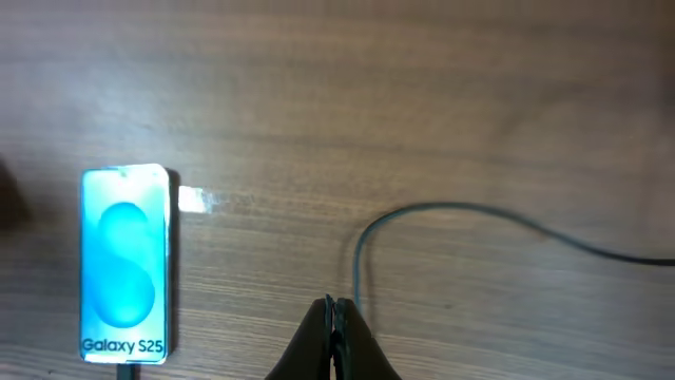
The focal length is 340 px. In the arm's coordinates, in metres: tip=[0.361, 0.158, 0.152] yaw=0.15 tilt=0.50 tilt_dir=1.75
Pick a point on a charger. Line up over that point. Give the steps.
Charger: pixel (363, 238)
Where the gripper would land: (338, 250)
Offset right in the picture ≈ 0.018 m
Offset up in the picture ≈ 0.009 m
Picture right, in the arm's axes = (cos(yaw), sin(yaw)) = (cos(0.15), sin(0.15)) = (0.989, 0.149)
Picture up, in the arm's axes = (-sin(yaw), cos(yaw)) = (-0.149, 0.989)
Move = offset right · picture right + offset up · picture up = 0.018 · (0.989, 0.149) + 0.009 · (-0.149, 0.989) = (0.016, 0.012) m
Goal = tip + move = (0.361, 0.158) + (0.016, 0.012) = (0.377, 0.170) m
Length of the move = √(0.016² + 0.012²) = 0.02000 m
Lined up already (within 0.02 m)? 0.02000 ≥ 0.02, so no
